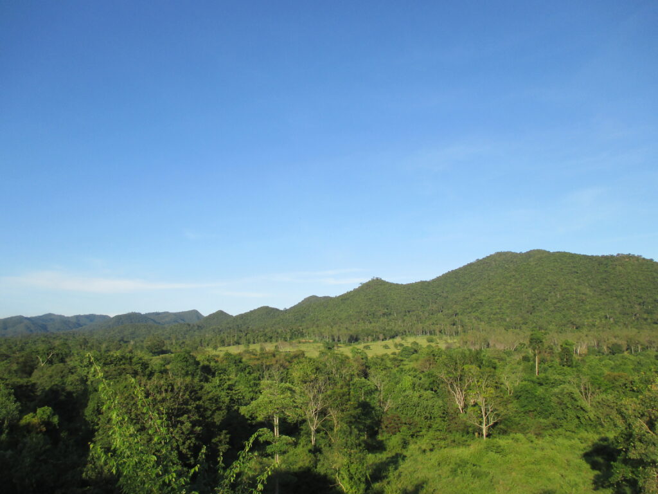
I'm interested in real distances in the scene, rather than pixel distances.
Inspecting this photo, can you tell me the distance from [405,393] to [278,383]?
53.9 feet

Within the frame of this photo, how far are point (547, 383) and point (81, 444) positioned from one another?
5598 cm

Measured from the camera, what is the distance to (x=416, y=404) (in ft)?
125

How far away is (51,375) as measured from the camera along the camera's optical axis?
165 ft

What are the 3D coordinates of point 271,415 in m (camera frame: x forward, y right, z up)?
(33.22, -5.50, -16.07)

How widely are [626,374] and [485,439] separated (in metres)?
30.2

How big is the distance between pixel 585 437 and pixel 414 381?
19.4 meters

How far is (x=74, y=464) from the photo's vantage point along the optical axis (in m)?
20.7

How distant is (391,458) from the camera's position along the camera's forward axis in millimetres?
30312

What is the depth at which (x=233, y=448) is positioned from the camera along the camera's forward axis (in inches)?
1198

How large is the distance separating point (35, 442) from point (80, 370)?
3927cm

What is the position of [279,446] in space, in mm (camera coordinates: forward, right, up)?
(28594, -4048, -16429)

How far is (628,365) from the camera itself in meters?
56.9

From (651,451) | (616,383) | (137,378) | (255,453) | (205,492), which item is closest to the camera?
(255,453)

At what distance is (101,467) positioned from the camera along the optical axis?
63.1 ft

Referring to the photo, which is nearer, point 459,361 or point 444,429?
point 444,429

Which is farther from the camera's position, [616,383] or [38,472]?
[616,383]

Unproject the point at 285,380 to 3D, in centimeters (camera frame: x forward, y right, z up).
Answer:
(5466, -683, -2099)

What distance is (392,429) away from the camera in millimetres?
36000

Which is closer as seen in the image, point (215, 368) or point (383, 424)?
point (383, 424)

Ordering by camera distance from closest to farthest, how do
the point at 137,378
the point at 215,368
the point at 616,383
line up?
the point at 137,378 → the point at 616,383 → the point at 215,368

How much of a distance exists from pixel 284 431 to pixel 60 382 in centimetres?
3252

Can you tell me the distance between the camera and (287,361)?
252ft
